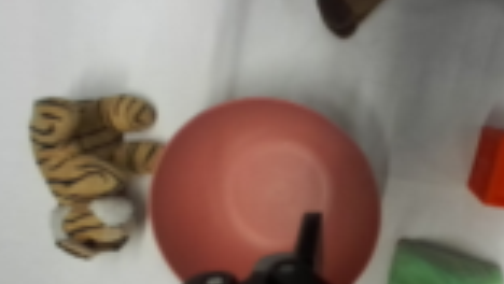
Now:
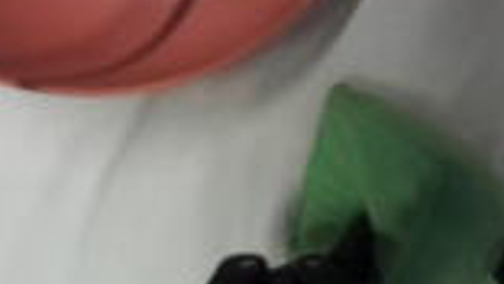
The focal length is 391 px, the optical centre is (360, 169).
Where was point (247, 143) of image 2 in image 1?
out of view
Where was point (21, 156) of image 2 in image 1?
out of view
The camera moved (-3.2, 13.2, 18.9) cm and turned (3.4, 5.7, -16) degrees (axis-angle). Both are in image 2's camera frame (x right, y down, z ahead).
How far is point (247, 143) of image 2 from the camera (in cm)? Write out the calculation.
Same point in image 1: out of view, so can't triangulate
Depth ≈ 17.5 cm
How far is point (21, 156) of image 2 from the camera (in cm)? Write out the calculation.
Same point in image 1: out of view, so can't triangulate
Depth ≈ 17.3 cm
